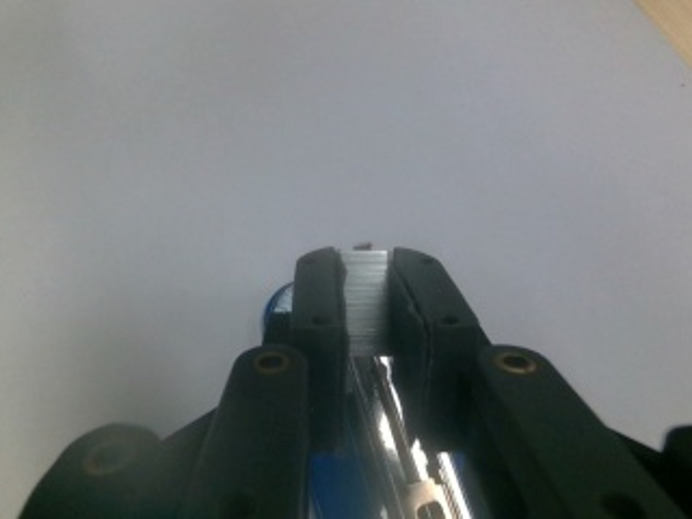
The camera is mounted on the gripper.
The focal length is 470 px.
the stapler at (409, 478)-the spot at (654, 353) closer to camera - the stapler at (409, 478)
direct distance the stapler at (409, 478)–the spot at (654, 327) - 12.9cm
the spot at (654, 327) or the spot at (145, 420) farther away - the spot at (654, 327)
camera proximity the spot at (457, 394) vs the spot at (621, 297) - the spot at (457, 394)
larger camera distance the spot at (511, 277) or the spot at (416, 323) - the spot at (511, 277)
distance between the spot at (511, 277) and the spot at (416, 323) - 11.2cm
